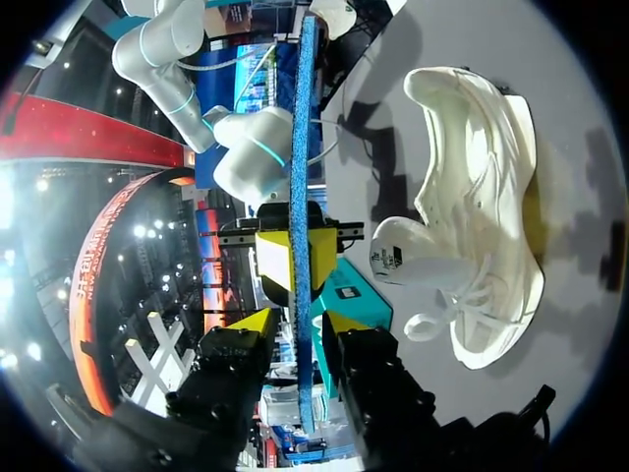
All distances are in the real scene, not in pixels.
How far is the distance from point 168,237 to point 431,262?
6.85 m

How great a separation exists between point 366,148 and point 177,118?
496 millimetres

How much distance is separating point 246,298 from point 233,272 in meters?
0.97

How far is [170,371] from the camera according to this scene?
139.47 inches

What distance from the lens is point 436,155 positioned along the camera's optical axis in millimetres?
150

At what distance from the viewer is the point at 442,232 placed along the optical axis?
153 millimetres

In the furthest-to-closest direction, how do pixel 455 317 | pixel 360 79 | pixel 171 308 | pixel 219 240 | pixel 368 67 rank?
pixel 171 308
pixel 360 79
pixel 368 67
pixel 219 240
pixel 455 317

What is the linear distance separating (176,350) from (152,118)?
696.4 centimetres

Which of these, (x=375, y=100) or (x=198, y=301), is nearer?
(x=375, y=100)

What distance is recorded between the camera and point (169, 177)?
4.73 meters

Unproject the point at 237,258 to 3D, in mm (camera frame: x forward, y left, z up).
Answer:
(6404, 2253, -729)

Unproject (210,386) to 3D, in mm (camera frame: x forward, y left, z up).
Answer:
(54, 35, -55)

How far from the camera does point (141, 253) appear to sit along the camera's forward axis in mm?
4072

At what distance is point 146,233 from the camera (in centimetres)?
432.9

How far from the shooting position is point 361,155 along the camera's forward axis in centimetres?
51.3

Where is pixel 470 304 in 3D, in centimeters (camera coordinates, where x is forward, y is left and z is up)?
(11.8, -12.6, -5.3)

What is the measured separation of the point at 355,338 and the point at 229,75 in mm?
2728

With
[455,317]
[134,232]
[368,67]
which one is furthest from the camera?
[134,232]

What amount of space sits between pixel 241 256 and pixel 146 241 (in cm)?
304.0

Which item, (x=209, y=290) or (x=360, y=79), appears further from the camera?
(x=209, y=290)

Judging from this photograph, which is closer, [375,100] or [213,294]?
[375,100]

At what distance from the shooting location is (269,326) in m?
0.09

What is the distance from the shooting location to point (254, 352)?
71 mm
